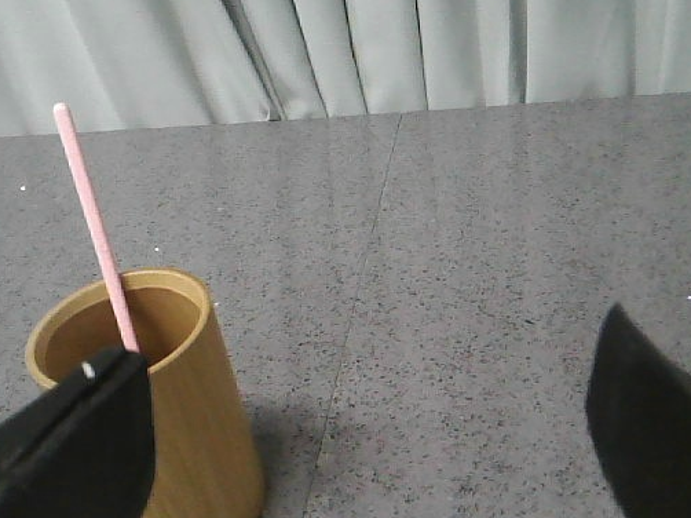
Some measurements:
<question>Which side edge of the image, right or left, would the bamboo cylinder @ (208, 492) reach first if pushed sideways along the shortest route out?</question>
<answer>Left</answer>
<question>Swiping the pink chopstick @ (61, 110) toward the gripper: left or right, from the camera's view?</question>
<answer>Right</answer>
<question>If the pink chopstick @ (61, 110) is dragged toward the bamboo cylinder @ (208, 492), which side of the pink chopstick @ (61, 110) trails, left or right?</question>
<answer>Left</answer>
